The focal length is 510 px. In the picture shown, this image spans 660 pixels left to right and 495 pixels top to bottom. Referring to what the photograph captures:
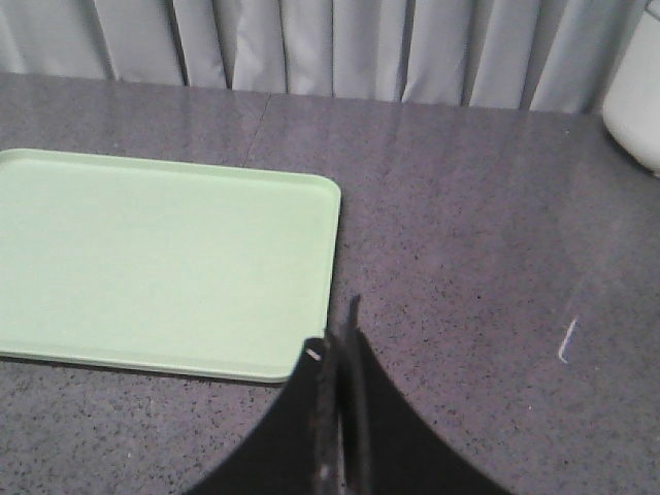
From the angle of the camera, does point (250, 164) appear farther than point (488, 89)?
No

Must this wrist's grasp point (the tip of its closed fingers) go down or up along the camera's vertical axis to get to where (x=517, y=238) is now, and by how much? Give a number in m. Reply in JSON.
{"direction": "up", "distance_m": 0.029}

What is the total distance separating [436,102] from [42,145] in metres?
0.514

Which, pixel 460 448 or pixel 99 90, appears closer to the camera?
pixel 460 448

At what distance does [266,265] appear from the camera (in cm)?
43.8

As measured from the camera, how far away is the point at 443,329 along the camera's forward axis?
39.4 cm

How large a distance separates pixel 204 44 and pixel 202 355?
524 mm

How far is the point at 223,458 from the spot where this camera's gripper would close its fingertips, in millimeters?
224

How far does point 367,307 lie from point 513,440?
13.9cm

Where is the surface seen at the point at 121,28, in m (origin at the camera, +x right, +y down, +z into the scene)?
(-0.289, -0.291, 0.719)

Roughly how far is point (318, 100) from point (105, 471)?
0.558m

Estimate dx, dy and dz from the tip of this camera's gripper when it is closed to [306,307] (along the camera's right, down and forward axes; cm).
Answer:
(-1.9, 2.5, 28.4)

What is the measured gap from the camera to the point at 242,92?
29.28 inches

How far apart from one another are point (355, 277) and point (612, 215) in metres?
0.292

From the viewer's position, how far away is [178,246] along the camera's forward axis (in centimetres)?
45.2

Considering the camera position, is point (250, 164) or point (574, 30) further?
point (574, 30)

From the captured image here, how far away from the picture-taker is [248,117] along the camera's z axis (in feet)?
2.217

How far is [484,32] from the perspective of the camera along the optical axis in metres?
0.673

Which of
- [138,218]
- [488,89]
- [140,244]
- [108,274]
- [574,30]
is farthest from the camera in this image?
[488,89]

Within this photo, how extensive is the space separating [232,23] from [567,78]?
0.469 metres

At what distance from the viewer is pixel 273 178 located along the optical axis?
54.2cm

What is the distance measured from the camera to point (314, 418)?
79mm

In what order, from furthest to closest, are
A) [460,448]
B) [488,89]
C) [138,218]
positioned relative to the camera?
1. [488,89]
2. [138,218]
3. [460,448]

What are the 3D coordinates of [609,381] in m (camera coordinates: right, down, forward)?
(0.200, 0.103, 0.362)

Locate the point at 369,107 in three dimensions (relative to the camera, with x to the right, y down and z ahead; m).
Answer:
(0.061, -0.181, 0.720)

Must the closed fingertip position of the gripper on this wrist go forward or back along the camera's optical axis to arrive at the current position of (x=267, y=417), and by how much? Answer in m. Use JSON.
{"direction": "back", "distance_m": 0.036}

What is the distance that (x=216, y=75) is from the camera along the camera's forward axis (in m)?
0.761
